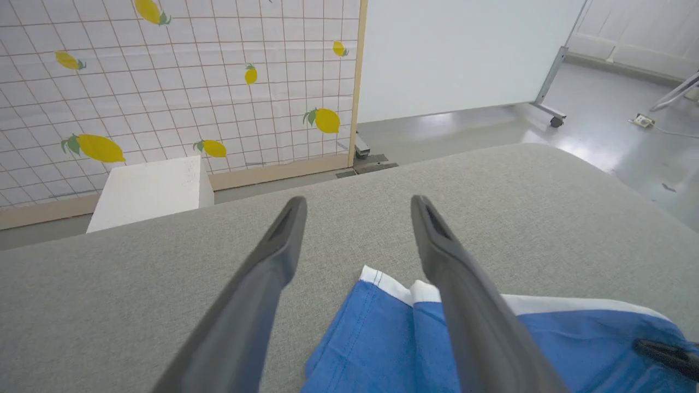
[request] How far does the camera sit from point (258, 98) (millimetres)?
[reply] 713 mm
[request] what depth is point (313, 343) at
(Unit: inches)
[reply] 8.1 in
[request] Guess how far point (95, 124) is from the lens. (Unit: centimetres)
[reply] 60.8 cm
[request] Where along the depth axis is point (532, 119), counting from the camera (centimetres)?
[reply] 141.3 cm
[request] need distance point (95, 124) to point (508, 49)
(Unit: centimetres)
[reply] 147.5 cm
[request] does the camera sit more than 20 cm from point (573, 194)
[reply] Yes
